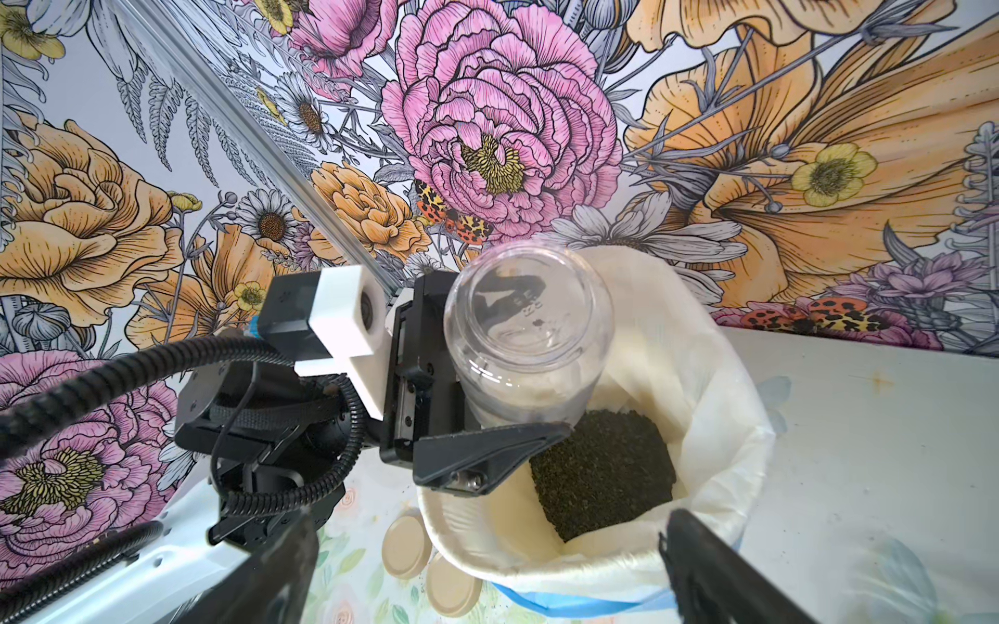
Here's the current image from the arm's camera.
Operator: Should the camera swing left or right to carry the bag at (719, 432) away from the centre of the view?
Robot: left
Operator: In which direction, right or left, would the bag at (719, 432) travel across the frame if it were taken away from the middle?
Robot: right
